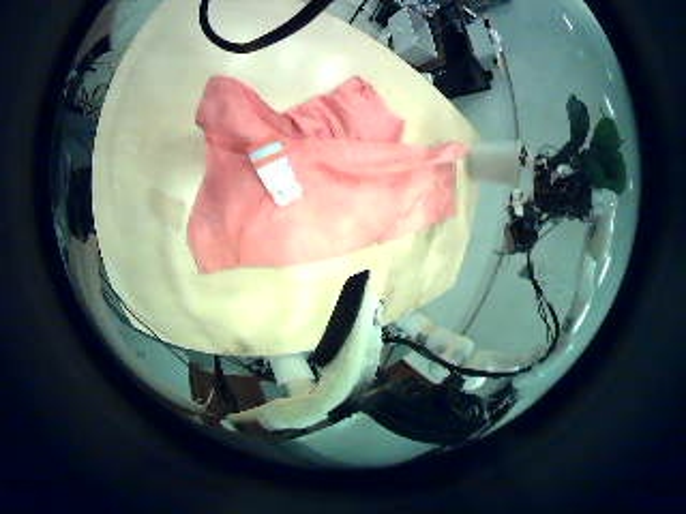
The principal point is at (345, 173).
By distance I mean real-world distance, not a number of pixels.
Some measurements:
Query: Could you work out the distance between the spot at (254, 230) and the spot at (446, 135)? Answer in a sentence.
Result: The 3D distance between the spot at (254, 230) and the spot at (446, 135) comes to 55.4 cm.
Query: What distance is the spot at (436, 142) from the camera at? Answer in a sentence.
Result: In this image, the depth of the spot at (436, 142) is roughly 42.7 cm.
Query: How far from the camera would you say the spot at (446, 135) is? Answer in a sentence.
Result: From the lens, the spot at (446, 135) is about 45.8 cm away.
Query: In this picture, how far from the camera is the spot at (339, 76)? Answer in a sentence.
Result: From where the picture was taken, the spot at (339, 76) is about 26.9 cm away.
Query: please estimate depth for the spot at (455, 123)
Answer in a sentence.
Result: In camera coordinates, the spot at (455, 123) has a depth of 49.1 cm.
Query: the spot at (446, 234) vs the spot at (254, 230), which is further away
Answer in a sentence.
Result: Given the spot at (446, 234) and the spot at (254, 230), the farther one from the lens is the spot at (446, 234).
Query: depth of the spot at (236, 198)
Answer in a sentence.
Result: The scene depth at the spot at (236, 198) is 17.7 cm.
